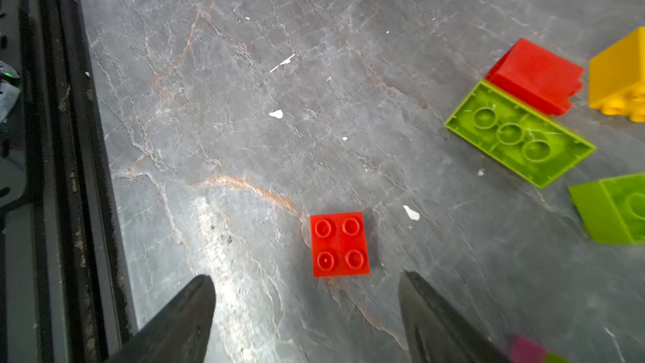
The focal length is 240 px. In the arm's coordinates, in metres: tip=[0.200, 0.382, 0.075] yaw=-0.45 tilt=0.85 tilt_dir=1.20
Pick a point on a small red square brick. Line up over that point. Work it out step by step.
Small red square brick: at (339, 243)
Spot straight below the gripper: (313, 275)
Error right in the picture ≈ 0.016 m
Error up in the picture ≈ 0.015 m
Picture right, in the arm's axes = (cos(yaw), sin(yaw)) = (cos(-0.45), sin(-0.45)) = (0.900, -0.435)
Picture up, in the arm's axes = (-sin(yaw), cos(yaw)) = (0.435, 0.900)
Move = error right * picture right + error up * picture up = 0.016 * (0.900, -0.435) + 0.015 * (0.435, 0.900) = (0.021, 0.007) m
Target = tip + move = (0.200, 0.382) + (0.021, 0.007) = (0.221, 0.389) m
Distance to move = sqrt(0.021^2 + 0.007^2) = 0.022 m
Lined up before moving (within 0.02 m)? 0.022 >= 0.02, so no
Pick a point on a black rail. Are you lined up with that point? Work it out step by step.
Black rail: at (45, 158)
Spot straight below the gripper: (313, 275)
Error right in the picture ≈ -0.215 m
Error up in the picture ≈ 0.074 m
Picture right, in the arm's axes = (cos(yaw), sin(yaw)) = (cos(-0.45), sin(-0.45)) = (0.900, -0.435)
Picture up, in the arm's axes = (-sin(yaw), cos(yaw)) = (0.435, 0.900)
Move = error right * picture right + error up * picture up = -0.215 * (0.900, -0.435) + 0.074 * (0.435, 0.900) = (-0.161, 0.160) m
Target = tip + move = (0.200, 0.382) + (-0.161, 0.160) = (0.039, 0.542) m
Distance to move = sqrt((-0.161)^2 + 0.160^2) = 0.227 m
Lined up (within 0.02 m)? 0.227 >= 0.02, so no
